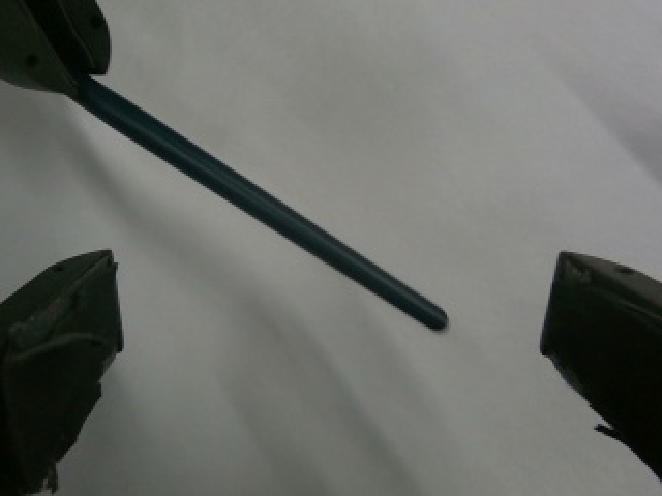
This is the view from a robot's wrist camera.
Of the spot at (615, 344) and the spot at (402, 106), the more remote from the camera is the spot at (402, 106).
Of the spot at (532, 94) and the spot at (354, 350), the more remote from the camera is the spot at (532, 94).
Of the spot at (437, 205) and the spot at (172, 240), the more remote from the camera is the spot at (437, 205).
